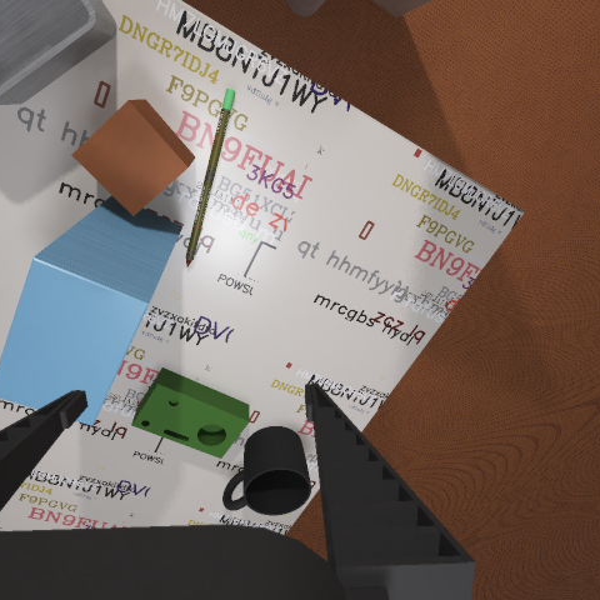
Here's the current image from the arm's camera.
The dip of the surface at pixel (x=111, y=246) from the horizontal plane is 90°.
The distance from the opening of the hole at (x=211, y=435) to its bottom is 2 cm.
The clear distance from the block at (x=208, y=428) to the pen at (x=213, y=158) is 11 cm.
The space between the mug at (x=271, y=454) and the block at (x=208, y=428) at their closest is 2 cm.
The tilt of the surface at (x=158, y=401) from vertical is 90°.
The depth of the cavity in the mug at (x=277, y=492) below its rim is 6 cm.
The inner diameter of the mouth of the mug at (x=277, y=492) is 7 cm.
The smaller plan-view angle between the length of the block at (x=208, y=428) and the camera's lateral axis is 34°.
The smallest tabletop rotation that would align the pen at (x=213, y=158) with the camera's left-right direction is 71°.
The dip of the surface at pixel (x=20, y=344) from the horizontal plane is 0°.
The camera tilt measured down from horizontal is 63°.
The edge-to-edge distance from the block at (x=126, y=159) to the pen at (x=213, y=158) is 1 cm.
